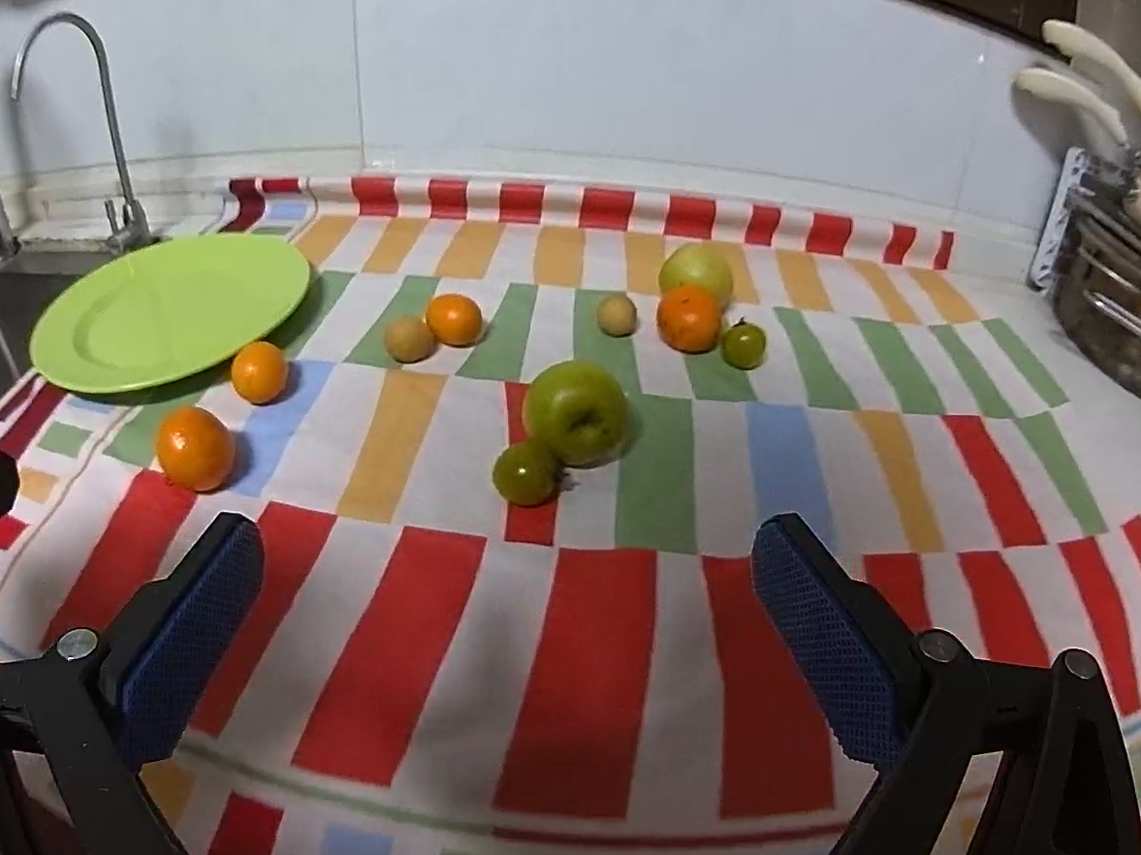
How far from the green plate at (168, 308) is the green apple at (577, 405)? Answer: approx. 0.314 m
Which has the lower depth value, the green plate or the green apple at (577, 405)? Answer: the green apple
I'd like to know the width of the green apple at (577, 405). Answer: approx. 0.050 m
